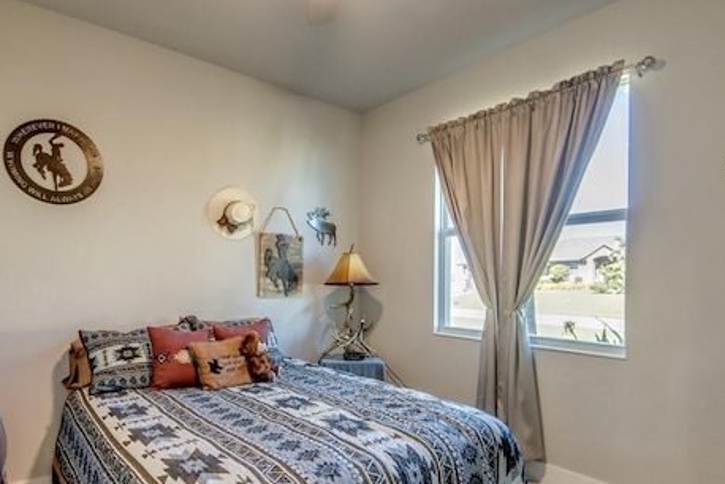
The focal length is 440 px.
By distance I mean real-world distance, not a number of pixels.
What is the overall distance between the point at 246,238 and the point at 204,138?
2.54 feet

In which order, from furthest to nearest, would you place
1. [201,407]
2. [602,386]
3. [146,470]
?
[602,386] → [201,407] → [146,470]

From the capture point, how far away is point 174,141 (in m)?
3.06

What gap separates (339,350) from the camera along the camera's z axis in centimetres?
382

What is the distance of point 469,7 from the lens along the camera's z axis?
267 cm

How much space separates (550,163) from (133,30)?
274 centimetres

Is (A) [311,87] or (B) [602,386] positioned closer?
(B) [602,386]

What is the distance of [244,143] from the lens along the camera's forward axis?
341cm

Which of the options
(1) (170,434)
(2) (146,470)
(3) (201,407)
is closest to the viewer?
(2) (146,470)

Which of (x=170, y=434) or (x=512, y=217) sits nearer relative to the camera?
(x=170, y=434)

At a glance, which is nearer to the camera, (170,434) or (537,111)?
(170,434)

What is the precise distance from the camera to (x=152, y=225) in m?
2.92

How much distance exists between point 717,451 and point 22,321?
373cm

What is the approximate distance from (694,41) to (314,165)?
2.57 m

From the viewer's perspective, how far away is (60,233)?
257 centimetres

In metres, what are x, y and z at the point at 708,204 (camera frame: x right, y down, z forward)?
(1.71, -0.17, 2.29)

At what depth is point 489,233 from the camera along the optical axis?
3.03 metres

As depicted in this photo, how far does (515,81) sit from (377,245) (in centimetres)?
168

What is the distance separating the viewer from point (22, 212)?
2453 mm

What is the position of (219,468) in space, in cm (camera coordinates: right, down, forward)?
(-46, 72, 132)

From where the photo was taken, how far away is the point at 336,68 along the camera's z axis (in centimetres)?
337

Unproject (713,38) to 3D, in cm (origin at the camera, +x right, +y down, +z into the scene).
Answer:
(172, -99, 235)

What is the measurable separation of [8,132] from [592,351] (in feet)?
11.8
